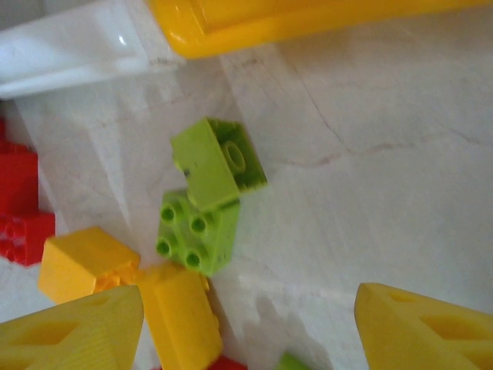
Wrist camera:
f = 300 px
sideways alignment to the green lego at pixel (x=214, y=154) = 12 millimeters to the left.
axial distance tip to the green lego at pixel (x=214, y=154) = 37 millimeters.
Wrist camera up/down from the gripper's centerline toward the green lego at pixel (x=214, y=154) = Up.
